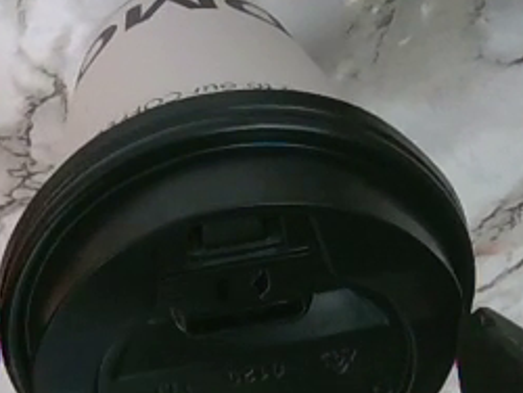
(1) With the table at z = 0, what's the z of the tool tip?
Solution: 4.6in.
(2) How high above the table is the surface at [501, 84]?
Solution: 0.0in.
